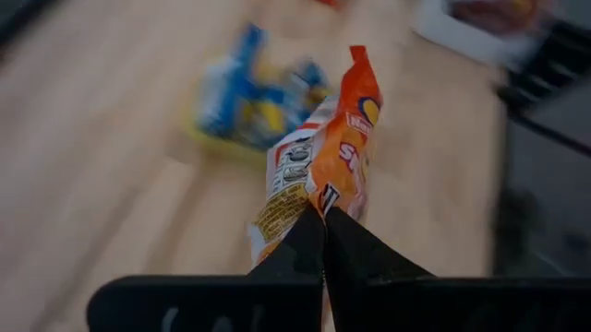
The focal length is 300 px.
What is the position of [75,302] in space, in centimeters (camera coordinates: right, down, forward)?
(-22.6, 13.7, 30.1)

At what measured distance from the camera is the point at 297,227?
0.276 ft

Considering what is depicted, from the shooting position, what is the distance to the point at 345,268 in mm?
70

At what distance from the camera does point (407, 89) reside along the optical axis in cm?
51.2

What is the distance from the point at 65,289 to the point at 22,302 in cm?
3.5

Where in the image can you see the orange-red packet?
[317,205]

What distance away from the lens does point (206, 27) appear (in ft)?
1.525

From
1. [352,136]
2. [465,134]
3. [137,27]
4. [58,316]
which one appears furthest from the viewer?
[465,134]

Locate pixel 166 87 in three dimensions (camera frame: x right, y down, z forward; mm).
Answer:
(-181, -113, 412)

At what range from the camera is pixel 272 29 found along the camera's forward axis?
49.4 centimetres

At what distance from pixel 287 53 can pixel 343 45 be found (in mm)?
105

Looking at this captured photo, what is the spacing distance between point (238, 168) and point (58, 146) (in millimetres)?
213

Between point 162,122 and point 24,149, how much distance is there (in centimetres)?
15.2

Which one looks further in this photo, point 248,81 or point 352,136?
point 248,81

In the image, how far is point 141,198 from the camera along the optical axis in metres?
0.352

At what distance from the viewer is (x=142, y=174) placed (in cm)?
36.2

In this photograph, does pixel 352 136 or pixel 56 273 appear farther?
pixel 56 273

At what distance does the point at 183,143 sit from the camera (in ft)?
1.273
